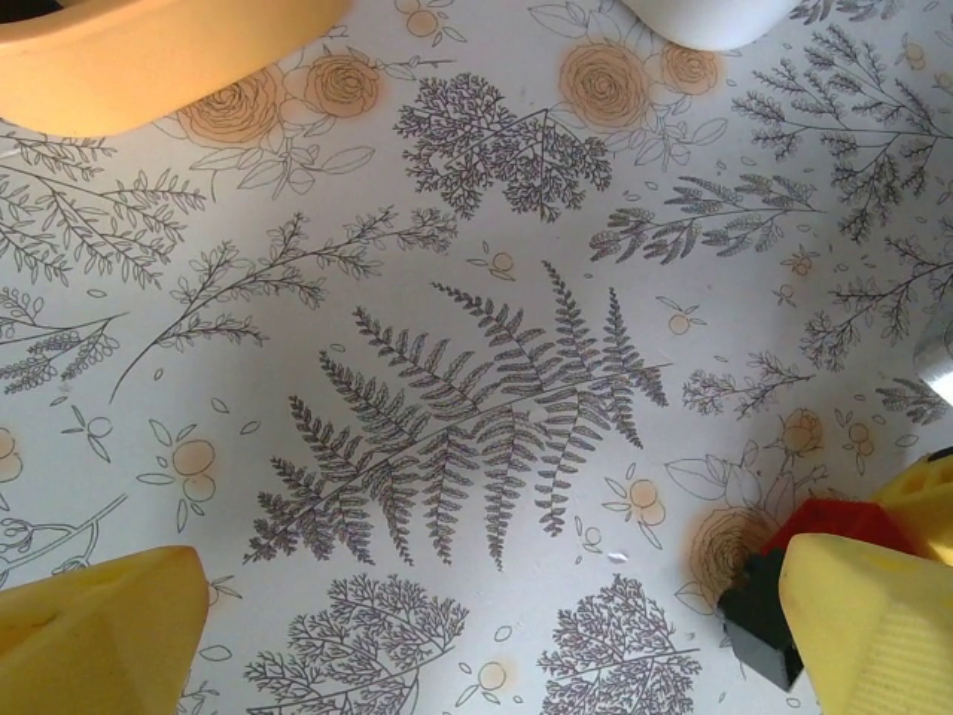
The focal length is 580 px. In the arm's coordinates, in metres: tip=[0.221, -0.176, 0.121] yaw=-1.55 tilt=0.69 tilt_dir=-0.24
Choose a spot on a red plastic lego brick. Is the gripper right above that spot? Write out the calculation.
Red plastic lego brick: pixel (855, 520)
Going straight down, the gripper lands at: (425, 525)
Gap right in the picture: about 0.145 m
Gap up in the picture: about -0.001 m
Picture right, in the arm's axes = (cos(yaw), sin(yaw)) = (cos(-1.55), sin(-1.55)) = (0.021, -1.000)
Picture up, in the arm's axes = (-sin(yaw), cos(yaw)) = (1.000, 0.021)
Move = gap right * picture right + gap up * picture up = 0.145 * (0.021, -1.000) + (-0.001) * (1.000, 0.021) = (0.002, -0.145) m
New position = tip + move = (0.221, -0.176) + (0.002, -0.145) = (0.223, -0.321) m
Length of the move = sqrt(0.002^2 + (-0.145)^2) = 0.145 m
Lined up (within 0.02 m)? 0.145 >= 0.02, so no
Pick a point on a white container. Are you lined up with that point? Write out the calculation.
White container: pixel (716, 26)
Going straight down, the gripper lands at: (425, 525)
Gap right in the picture: about 0.109 m
Gap up in the picture: about 0.187 m
Picture right, in the arm's axes = (cos(yaw), sin(yaw)) = (cos(-1.55), sin(-1.55)) = (0.021, -1.000)
Picture up, in the arm's axes = (-sin(yaw), cos(yaw)) = (1.000, 0.021)
Move = gap right * picture right + gap up * picture up = 0.109 * (0.021, -1.000) + 0.187 * (1.000, 0.021) = (0.189, -0.105) m
New position = tip + move = (0.221, -0.176) + (0.189, -0.105) = (0.410, -0.281) m
Length of the move = sqrt(0.189^2 + (-0.105)^2) = 0.216 m
Lined up (within 0.02 m)? 0.216 >= 0.02, so no
